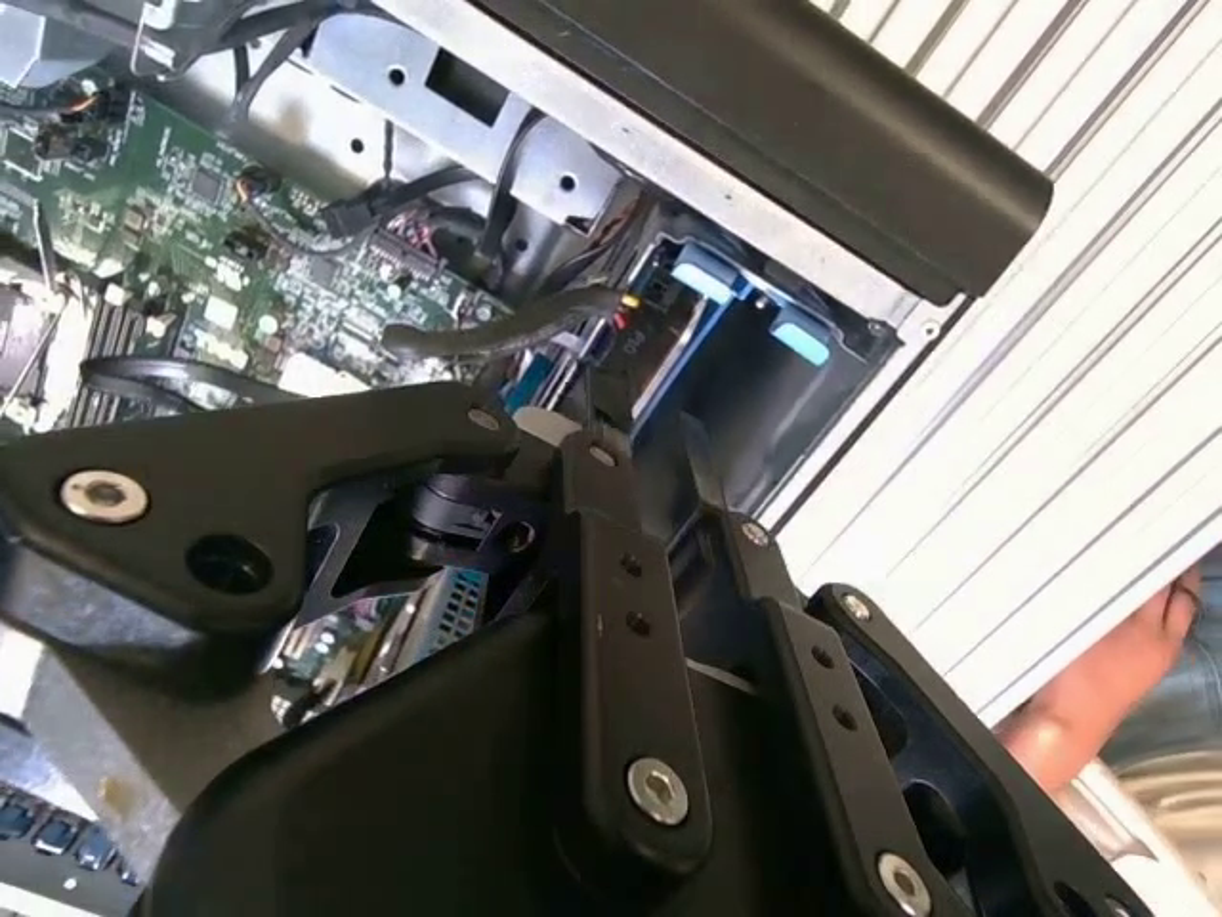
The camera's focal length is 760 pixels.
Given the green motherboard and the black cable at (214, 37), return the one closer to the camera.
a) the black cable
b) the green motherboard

a

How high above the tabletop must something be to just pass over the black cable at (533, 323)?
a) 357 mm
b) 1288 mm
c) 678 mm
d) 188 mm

d

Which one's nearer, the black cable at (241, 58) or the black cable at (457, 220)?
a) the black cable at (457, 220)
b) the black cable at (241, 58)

b

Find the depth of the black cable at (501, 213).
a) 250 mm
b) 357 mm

a

